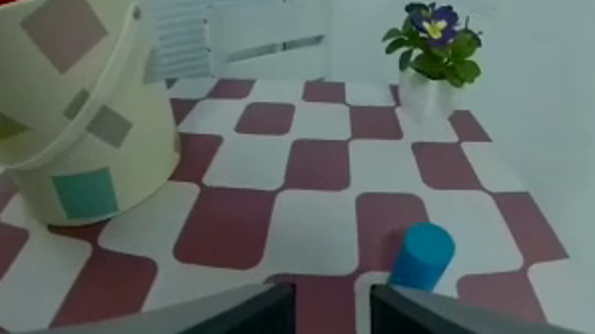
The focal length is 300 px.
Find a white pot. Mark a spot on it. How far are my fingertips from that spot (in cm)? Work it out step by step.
Where the fingertips would meet: pixel (316, 285), depth ≈ 10.7 cm
White pot: pixel (428, 99), depth ≈ 36.5 cm
Forward = object depth − fingertip depth = 36.5 − 10.7 = 25.8 cm
Right of the fingertips ≈ 12.3 cm
Down from the fingertips ≈ -10.9 cm
Straight-line distance = √(forward² + right² + down²) = √(25.8² + 12.3² + (-10.9)²) = 30.6 cm
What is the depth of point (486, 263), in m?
0.22
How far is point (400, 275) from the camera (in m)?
0.17
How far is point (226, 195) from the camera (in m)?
0.27
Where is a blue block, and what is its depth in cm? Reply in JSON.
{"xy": [428, 247], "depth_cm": 16.1}
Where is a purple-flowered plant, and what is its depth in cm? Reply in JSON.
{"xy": [428, 45], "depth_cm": 31.4}
